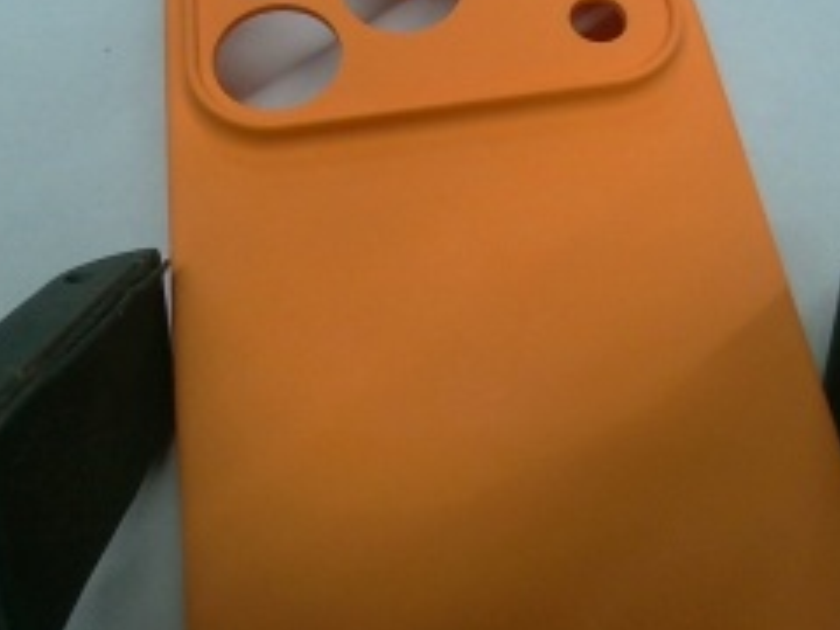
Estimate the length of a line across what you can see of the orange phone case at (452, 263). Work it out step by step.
True size ≈ 6.9 cm
Edge pixels: (176, 275), (774, 251)
Size in pixels = √((774 − 176)² + (275 − 251)²) = 598 px
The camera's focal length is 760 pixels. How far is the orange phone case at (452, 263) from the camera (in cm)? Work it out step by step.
Distance from the camera = focal length × true size / size in pixels = 760 × 6.9 / 598 = 8.8 cm
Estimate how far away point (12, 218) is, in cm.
11.0
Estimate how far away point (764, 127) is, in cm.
11.4
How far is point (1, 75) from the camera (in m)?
0.118
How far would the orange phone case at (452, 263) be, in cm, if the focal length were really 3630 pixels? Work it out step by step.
Distance from the camera = focal length × true size / size in pixels = 3630 × 6.9 / 598 = 41.9 cm
